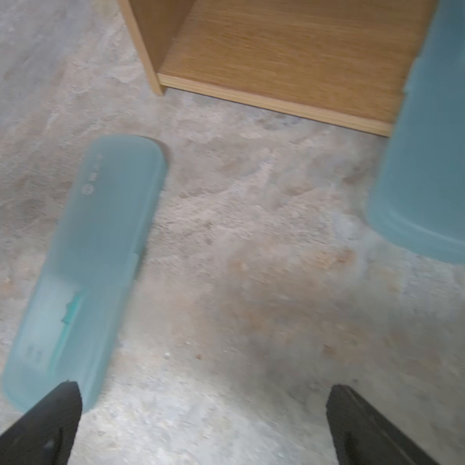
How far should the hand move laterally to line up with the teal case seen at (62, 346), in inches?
The off-center distance of the teal case seen at (62, 346) from the gripper centerline is 4.6 in to the left.
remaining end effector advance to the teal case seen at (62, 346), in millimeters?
To be level with the teal case seen at (62, 346), the gripper must still advance 91 mm.
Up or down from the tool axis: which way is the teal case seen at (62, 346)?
For pointing at the teal case seen at (62, 346), the required vertical shift in the tool frame is down.
